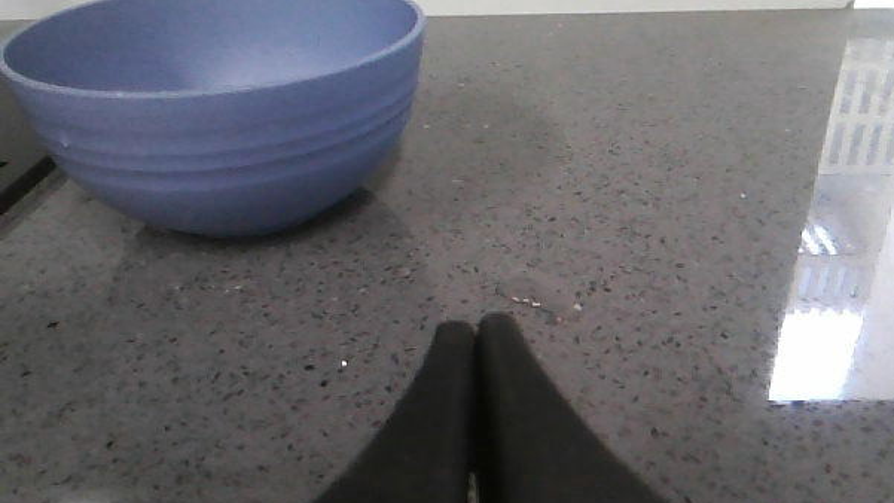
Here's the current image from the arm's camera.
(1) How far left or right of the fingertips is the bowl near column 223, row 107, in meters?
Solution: left: 0.073m
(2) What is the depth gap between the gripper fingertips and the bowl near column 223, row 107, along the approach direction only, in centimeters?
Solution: 10.6cm
